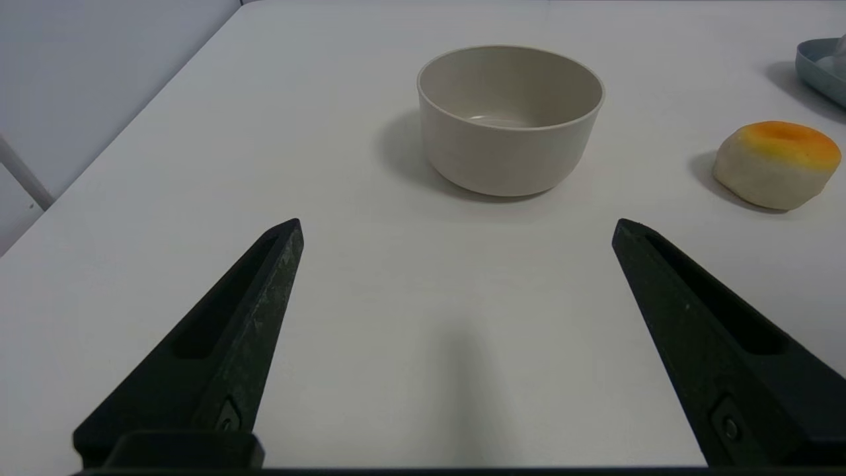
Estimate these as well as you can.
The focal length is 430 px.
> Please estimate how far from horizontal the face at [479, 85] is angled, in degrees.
78
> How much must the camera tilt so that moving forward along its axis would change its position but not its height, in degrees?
45
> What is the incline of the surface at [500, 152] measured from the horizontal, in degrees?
87
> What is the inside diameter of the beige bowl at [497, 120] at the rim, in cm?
10.2
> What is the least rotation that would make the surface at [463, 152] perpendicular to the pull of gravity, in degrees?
86
